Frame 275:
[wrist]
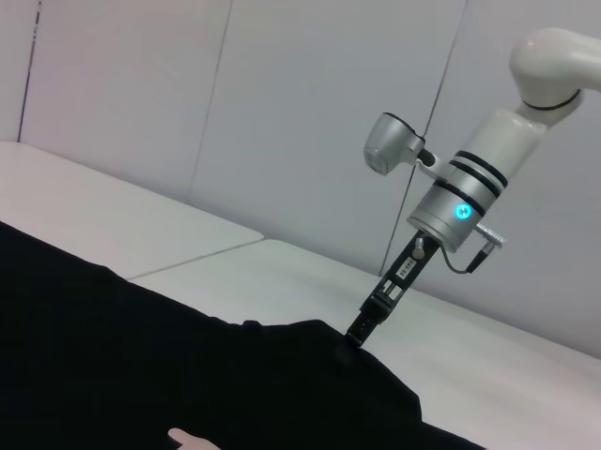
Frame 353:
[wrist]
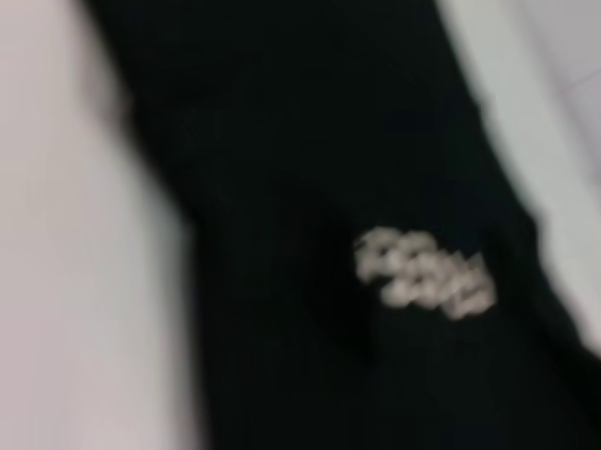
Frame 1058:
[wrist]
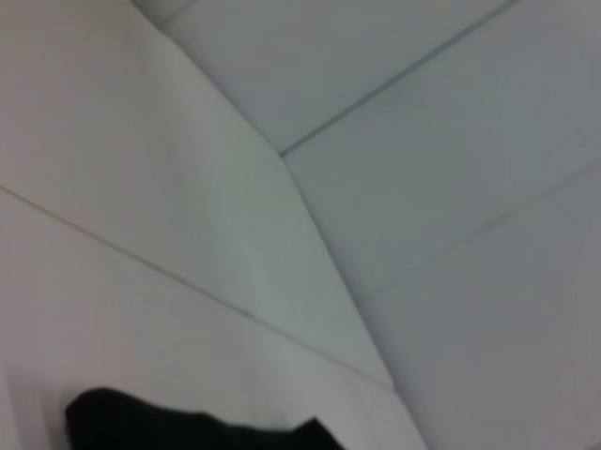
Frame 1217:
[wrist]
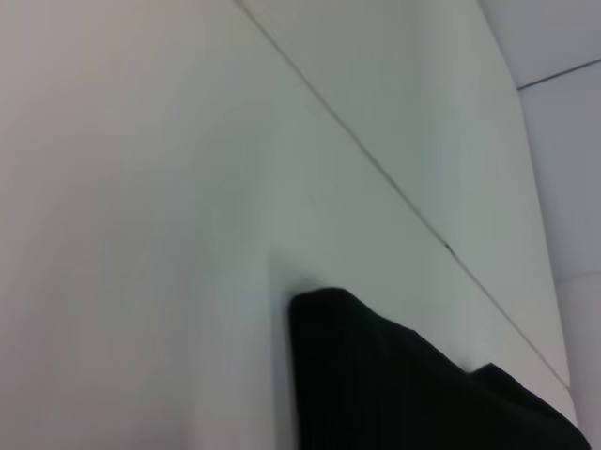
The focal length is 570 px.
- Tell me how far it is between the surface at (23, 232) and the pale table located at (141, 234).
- 4.1 cm
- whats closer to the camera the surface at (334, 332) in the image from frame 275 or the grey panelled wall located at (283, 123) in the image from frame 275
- The surface at (334, 332) in the image from frame 275
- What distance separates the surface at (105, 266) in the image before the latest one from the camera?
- 37.2 cm
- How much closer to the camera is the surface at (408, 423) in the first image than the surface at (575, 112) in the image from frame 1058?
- 46.9 cm
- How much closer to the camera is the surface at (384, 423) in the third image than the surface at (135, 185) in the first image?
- 28.2 cm
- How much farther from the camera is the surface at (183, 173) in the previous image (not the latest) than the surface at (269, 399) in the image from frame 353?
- 32.6 cm
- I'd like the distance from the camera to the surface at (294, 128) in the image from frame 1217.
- 29.5 cm
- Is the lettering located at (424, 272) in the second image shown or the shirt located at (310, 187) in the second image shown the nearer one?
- The shirt
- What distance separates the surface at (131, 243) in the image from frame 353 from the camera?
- 25.0 cm
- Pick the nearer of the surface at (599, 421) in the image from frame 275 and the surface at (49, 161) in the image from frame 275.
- The surface at (599, 421) in the image from frame 275
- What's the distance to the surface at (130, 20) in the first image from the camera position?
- 95.1 cm
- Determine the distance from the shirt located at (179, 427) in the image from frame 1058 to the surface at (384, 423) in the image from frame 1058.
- 45.6 cm
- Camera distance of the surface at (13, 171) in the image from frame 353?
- 22.4 cm
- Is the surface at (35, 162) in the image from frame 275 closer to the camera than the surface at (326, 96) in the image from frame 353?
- No
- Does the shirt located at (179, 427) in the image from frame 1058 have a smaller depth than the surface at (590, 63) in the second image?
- Yes
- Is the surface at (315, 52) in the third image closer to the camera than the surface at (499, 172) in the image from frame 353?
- No
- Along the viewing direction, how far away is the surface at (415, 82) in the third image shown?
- 104.2 cm
